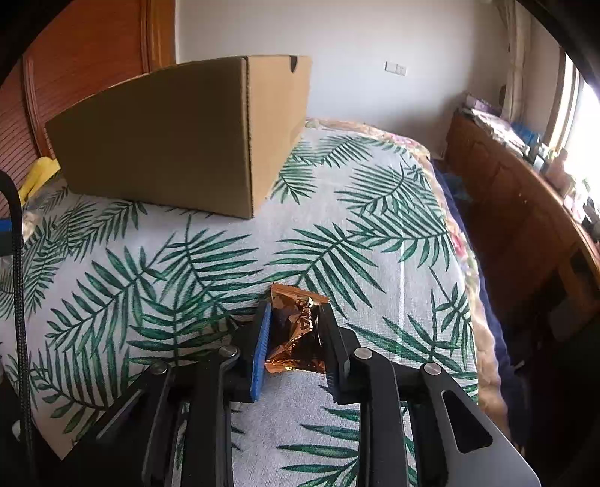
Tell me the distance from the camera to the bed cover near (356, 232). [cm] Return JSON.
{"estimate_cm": 18.2}
